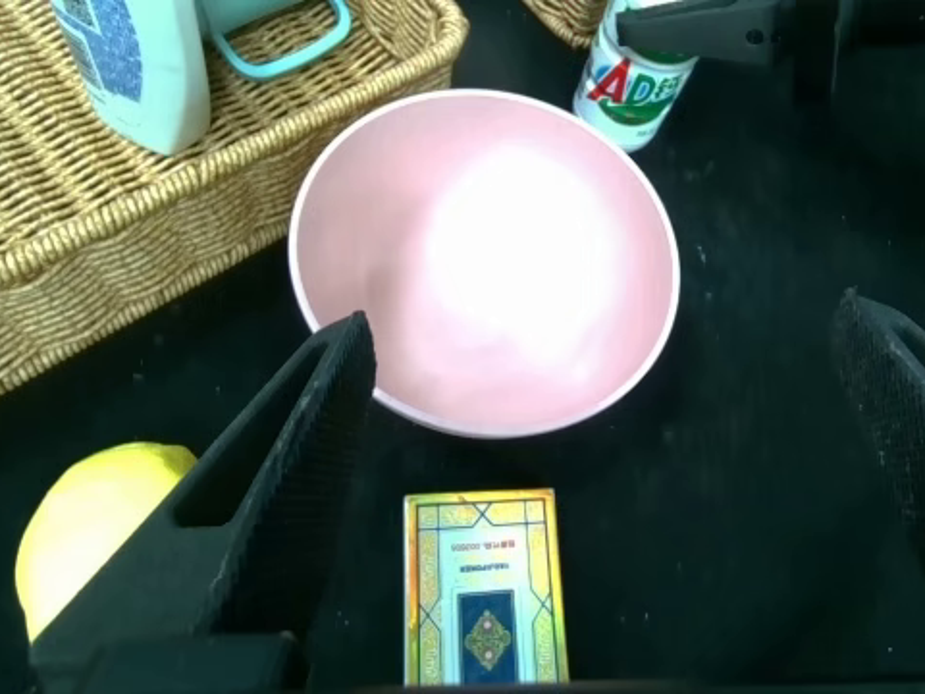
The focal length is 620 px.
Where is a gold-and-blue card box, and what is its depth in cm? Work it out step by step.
Position in the image: (484, 606)
Edges: (405, 589), (559, 586)
Apparent size = √((559 − 405)² + (589 − 586)²) = 154 px
True size ≈ 5.9 cm
Depth = focal length × true size ÷ apparent size = 620 × 5.9 ÷ 154 = 23.8 cm
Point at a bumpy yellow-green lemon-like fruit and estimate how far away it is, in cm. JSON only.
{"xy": [112, 488], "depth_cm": 19.4}
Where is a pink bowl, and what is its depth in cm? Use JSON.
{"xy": [480, 228], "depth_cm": 30.0}
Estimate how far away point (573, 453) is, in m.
0.284
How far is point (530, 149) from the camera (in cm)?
28.3
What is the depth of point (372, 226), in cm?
27.0
